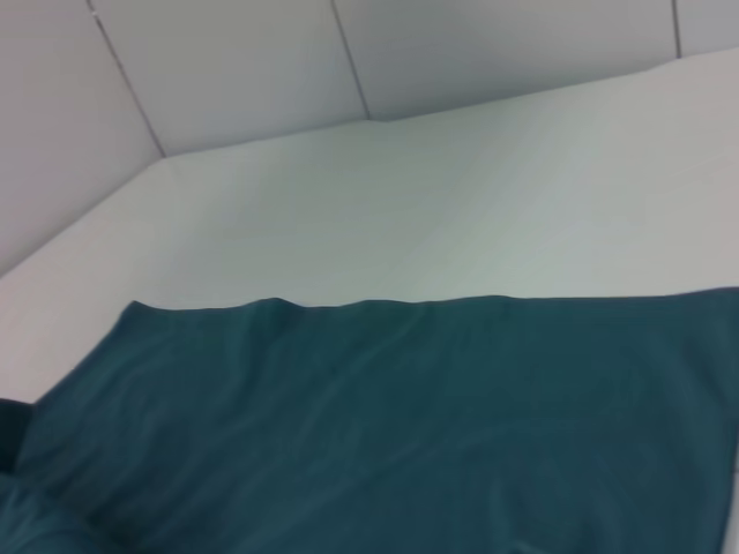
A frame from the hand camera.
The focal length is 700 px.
Give the depth of the surface at x=438, y=126 relative to the camera. Approx. 861 millimetres.
Compute the depth of the surface at x=162, y=179 in camera coordinates. Approx. 1030 millimetres.
What's the range from the camera to the surface at x=502, y=196? Approx. 635 millimetres.
Which is nearer in depth, the surface at x=493, y=501 or the surface at x=372, y=29? The surface at x=493, y=501.
Which has the larger depth value, the surface at x=133, y=225 or the surface at x=245, y=517? The surface at x=133, y=225.
For the log: distance between the surface at x=245, y=517 and the surface at x=372, y=29? Approx. 668 millimetres.
